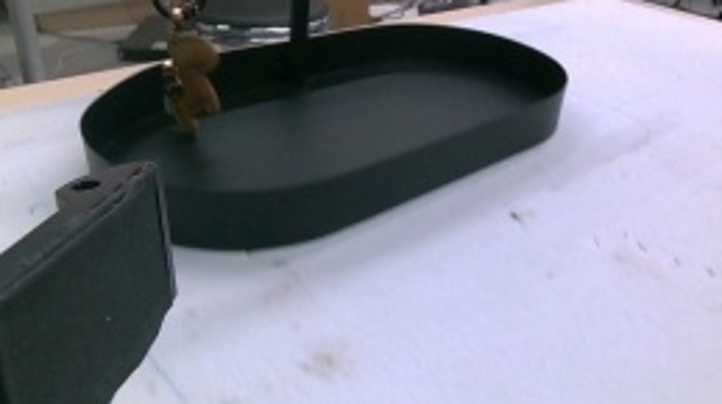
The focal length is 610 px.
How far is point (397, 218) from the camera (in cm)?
28.8
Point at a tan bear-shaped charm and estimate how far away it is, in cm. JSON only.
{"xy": [190, 62], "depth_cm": 31.4}
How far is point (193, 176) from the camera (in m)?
0.299
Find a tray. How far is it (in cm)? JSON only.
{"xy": [372, 112], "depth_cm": 38.8}
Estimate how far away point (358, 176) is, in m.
0.265
